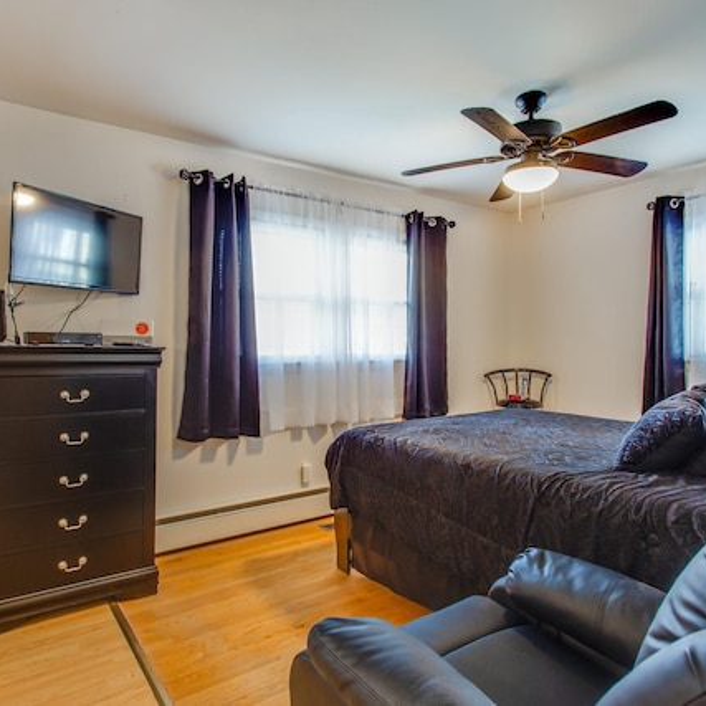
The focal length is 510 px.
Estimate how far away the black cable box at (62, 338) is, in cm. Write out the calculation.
Endpoints: (22, 338), (102, 339)
Physical span ≈ 37.5 cm
Span in pixels = √((102 - 22)² + (339 - 338)²) = 80 px
Distance from the camera = focal length · physical span / span in pixels = 510 · 37.5 / 80 = 239.1 cm
